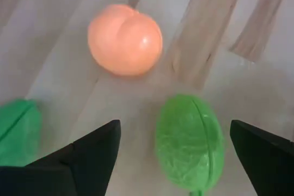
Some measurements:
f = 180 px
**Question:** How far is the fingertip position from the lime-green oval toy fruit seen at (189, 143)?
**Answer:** 1.4 cm.

